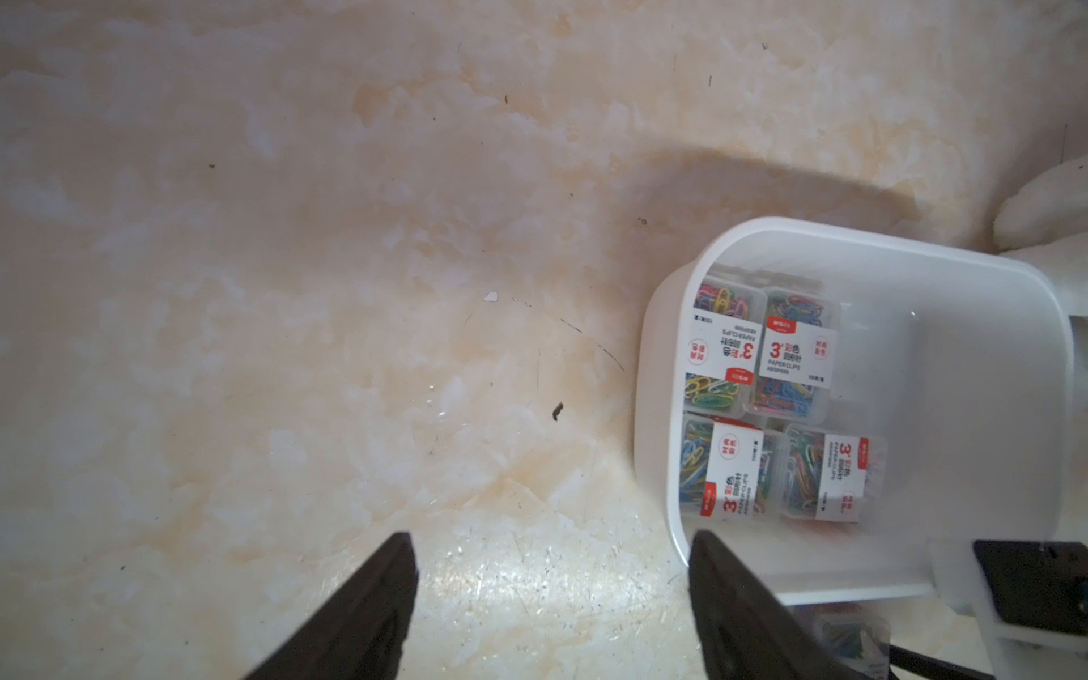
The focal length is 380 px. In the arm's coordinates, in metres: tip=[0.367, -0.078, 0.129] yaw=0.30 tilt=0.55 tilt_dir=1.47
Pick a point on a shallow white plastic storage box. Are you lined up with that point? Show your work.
Shallow white plastic storage box: pixel (953, 360)
Going straight down, the gripper lands at: (499, 441)
Error right in the picture ≈ 0.312 m
Error up in the picture ≈ 0.037 m
Picture right, in the arm's axes = (cos(yaw), sin(yaw)) = (cos(0.30), sin(0.30)) = (0.955, 0.296)
Picture up, in the arm's axes = (-sin(yaw), cos(yaw)) = (-0.296, 0.955)
Move = error right × picture right + error up × picture up = 0.312 × (0.955, 0.296) + 0.037 × (-0.296, 0.955) = (0.287, 0.128) m
Target = tip + move = (0.367, -0.078) + (0.287, 0.128) = (0.654, 0.050) m
Distance to move = √(0.287² + 0.128²) = 0.314 m
Lined up (within 0.02 m)? 0.314 ≥ 0.02, so no
